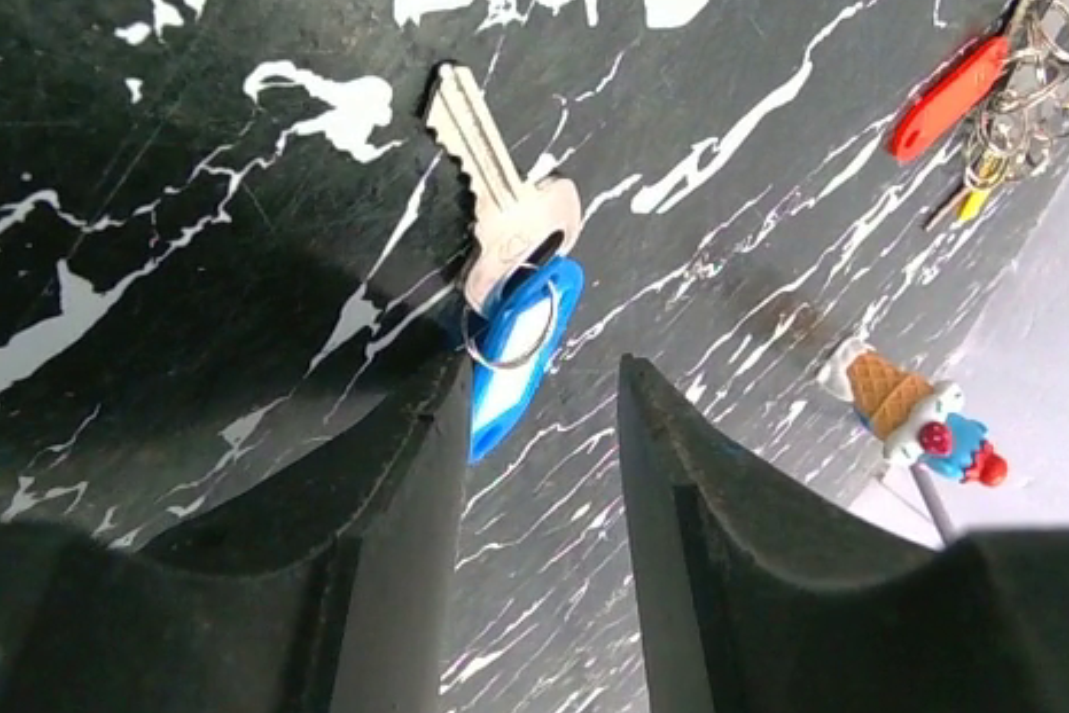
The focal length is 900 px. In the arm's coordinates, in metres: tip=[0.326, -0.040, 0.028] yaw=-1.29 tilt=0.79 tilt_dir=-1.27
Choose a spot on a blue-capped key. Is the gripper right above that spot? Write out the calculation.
Blue-capped key: at (528, 324)
Spot straight below the gripper: (513, 352)
Error right in the picture ~ 0.004 m
Error up in the picture ~ 0.004 m
Picture right, in the arm's axes = (cos(yaw), sin(yaw)) = (cos(-1.29), sin(-1.29)) = (0.277, -0.961)
Picture up, in the arm's axes = (-sin(yaw), cos(yaw)) = (0.961, 0.277)
Move = error right * picture right + error up * picture up = 0.004 * (0.277, -0.961) + 0.004 * (0.961, 0.277) = (0.005, -0.003) m
Goal = tip + move = (0.326, -0.040) + (0.005, -0.003) = (0.331, -0.043) m
Length of the move = sqrt(0.005**2 + (-0.003)**2) = 0.006 m
Lined up (within 0.02 m)? 0.006 < 0.02, so yes
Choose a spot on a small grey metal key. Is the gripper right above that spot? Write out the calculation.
Small grey metal key: at (524, 216)
Spot straight below the gripper: (513, 352)
Error right in the picture ~ 0.007 m
Error up in the picture ~ 0.026 m
Picture right, in the arm's axes = (cos(yaw), sin(yaw)) = (cos(-1.29), sin(-1.29)) = (0.277, -0.961)
Picture up, in the arm's axes = (-sin(yaw), cos(yaw)) = (0.961, 0.277)
Move = error right * picture right + error up * picture up = 0.007 * (0.277, -0.961) + 0.026 * (0.961, 0.277) = (0.027, 0.000) m
Goal = tip + move = (0.326, -0.040) + (0.027, 0.000) = (0.353, -0.040) m
Length of the move = sqrt(0.027**2 + 0.000**2) = 0.027 m
Lined up (within 0.02 m)? 0.027 >= 0.02, so no
